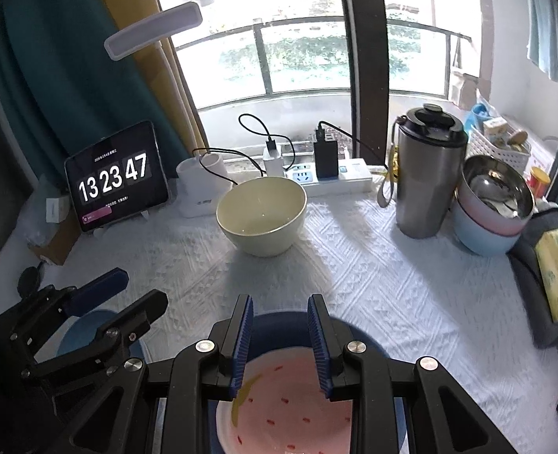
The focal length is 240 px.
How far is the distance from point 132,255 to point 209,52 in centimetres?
180.3

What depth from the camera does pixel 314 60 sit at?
1511mm

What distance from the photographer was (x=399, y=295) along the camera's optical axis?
251mm

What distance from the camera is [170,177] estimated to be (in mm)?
487

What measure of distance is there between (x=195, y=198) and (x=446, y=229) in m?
0.426

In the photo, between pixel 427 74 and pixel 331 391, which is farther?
pixel 427 74

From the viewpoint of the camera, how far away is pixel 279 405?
179 mm

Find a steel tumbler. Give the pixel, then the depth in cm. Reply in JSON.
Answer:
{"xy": [426, 173], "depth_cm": 23.0}

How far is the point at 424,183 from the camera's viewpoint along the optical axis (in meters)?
0.240

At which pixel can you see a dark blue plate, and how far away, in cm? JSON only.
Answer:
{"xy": [279, 326], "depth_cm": 17.9}

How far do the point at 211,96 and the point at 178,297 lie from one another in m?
1.936

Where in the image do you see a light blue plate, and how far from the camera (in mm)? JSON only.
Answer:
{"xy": [87, 330], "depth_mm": 238}

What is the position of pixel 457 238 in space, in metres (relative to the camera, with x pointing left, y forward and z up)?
(-0.262, 0.285, -0.014)

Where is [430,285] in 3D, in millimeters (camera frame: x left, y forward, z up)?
(-187, 249, -70)

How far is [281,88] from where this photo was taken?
5.604ft

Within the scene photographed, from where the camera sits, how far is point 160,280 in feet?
1.061

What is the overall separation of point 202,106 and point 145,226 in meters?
1.809

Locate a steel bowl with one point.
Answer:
(491,212)

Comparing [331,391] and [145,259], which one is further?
[145,259]

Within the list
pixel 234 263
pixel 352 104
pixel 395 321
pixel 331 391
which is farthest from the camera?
pixel 352 104

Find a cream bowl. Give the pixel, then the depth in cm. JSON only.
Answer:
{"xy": [261, 214], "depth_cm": 36.4}

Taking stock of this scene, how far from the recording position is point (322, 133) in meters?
0.344
